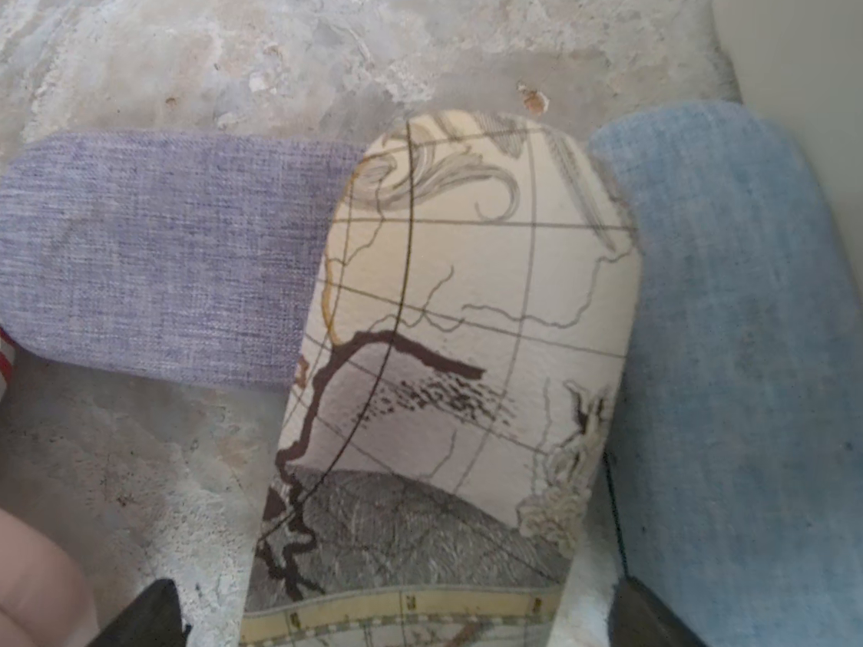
The up/down offset of the light blue case seen at (735, 377) from the tool axis, in the gripper's own frame, is 21 mm up.
For the fingers to line up with the map-print case seen at (441, 337), the hand should shift 9 mm to the right.
Taken left-right from the claw, the light blue case seen at (735, 377) is located 79 mm to the right.
